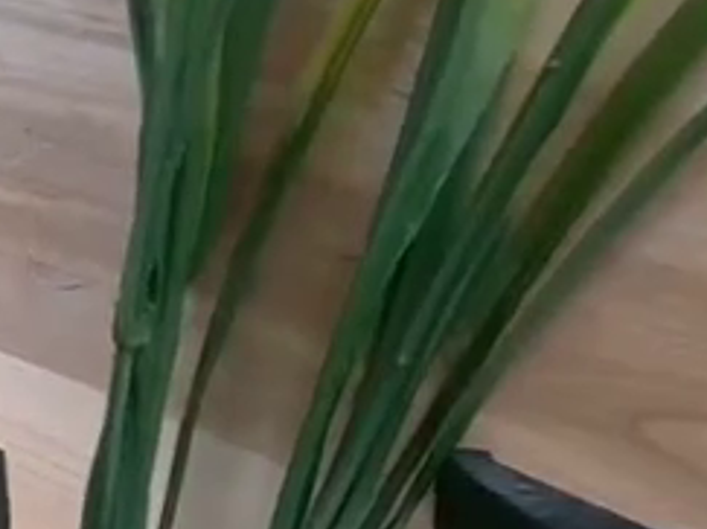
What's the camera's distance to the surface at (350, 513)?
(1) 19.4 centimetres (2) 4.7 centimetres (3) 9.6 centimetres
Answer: (3)
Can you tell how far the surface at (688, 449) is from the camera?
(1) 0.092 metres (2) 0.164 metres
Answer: (1)
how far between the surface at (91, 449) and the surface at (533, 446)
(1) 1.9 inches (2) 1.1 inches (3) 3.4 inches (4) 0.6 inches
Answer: (1)
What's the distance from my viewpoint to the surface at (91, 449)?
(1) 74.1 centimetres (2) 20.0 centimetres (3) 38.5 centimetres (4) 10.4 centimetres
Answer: (4)
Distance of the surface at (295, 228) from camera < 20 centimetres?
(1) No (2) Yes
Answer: (2)
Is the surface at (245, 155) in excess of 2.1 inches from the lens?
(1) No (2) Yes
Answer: (2)
